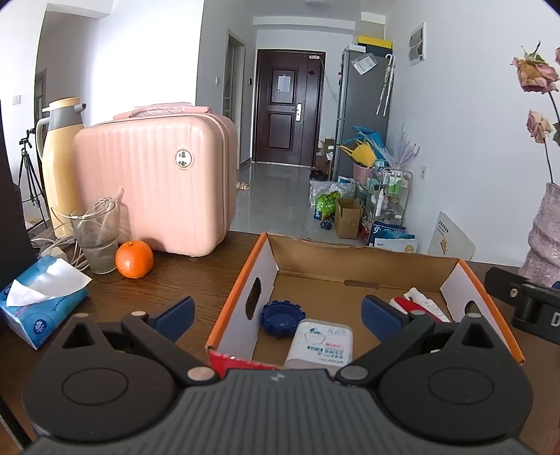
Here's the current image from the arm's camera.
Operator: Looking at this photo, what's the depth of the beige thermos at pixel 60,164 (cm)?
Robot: 38.4
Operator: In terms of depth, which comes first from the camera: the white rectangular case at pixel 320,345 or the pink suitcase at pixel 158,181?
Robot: white rectangular case
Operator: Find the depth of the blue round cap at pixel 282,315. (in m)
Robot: 0.313
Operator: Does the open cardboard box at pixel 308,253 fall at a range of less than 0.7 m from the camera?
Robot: Yep.
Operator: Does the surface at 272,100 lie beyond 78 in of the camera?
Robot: Yep.
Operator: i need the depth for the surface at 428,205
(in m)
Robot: 1.452
